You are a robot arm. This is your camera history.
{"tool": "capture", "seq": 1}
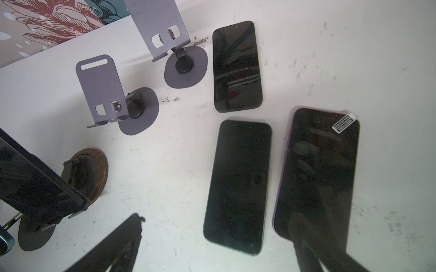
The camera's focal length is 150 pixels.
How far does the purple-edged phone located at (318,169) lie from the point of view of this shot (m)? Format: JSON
{"result_m": 0.177}
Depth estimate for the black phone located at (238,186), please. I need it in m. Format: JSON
{"result_m": 0.192}
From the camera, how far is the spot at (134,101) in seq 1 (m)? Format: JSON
{"result_m": 0.269}
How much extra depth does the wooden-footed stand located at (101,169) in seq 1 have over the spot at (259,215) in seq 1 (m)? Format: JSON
{"result_m": 0.069}
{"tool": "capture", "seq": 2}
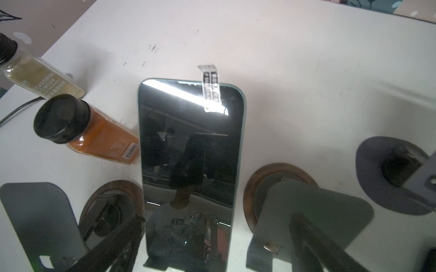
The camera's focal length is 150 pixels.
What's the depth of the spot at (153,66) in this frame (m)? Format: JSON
{"result_m": 0.283}
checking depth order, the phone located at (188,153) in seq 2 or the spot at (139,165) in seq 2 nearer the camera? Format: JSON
{"result": "phone located at (188,153) in seq 2"}
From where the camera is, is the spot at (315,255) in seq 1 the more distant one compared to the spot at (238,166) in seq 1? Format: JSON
{"result": false}
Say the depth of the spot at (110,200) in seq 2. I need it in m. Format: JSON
{"result_m": 0.192}
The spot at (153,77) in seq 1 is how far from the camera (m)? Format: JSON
{"result_m": 0.288}
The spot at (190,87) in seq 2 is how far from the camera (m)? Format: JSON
{"result_m": 0.093}
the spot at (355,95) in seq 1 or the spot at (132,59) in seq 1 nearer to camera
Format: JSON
{"result": "spot at (355,95) in seq 1"}
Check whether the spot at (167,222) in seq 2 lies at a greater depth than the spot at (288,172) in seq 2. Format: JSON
{"result": false}
